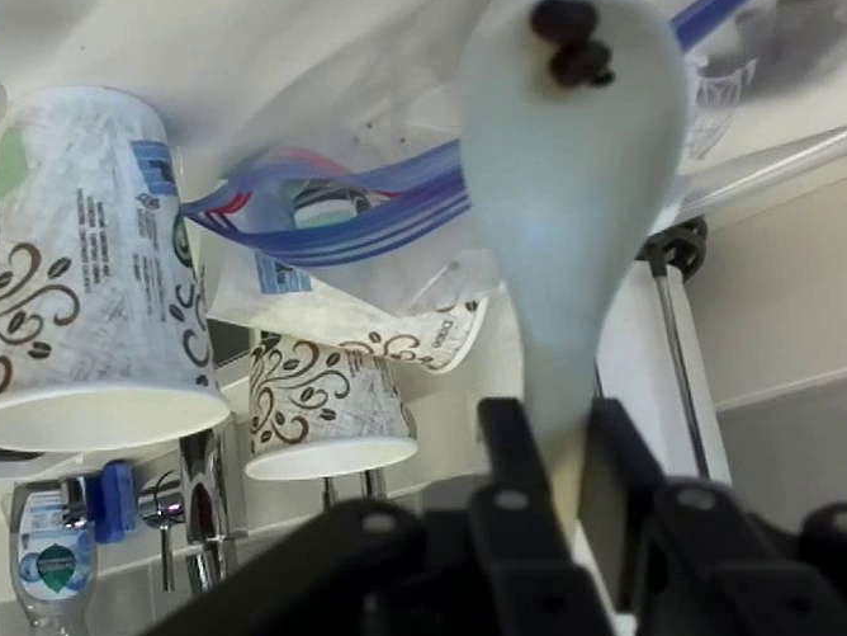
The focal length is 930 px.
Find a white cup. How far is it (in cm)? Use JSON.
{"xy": [98, 265], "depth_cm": 30.0}
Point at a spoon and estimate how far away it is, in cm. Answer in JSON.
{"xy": [581, 180], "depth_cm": 15.0}
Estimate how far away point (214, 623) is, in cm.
9.9
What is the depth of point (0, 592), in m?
1.308
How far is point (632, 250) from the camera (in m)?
0.155
